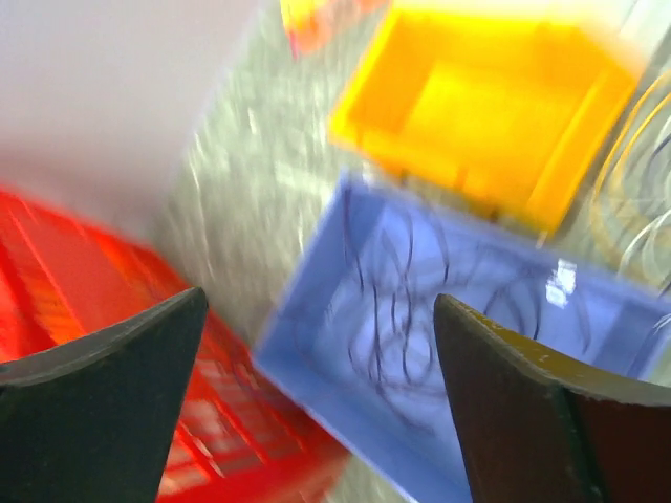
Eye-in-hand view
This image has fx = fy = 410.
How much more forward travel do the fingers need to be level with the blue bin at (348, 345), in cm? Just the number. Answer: 8.8
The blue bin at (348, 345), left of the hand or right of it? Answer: right
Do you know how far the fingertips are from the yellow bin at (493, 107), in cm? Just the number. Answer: 28.0
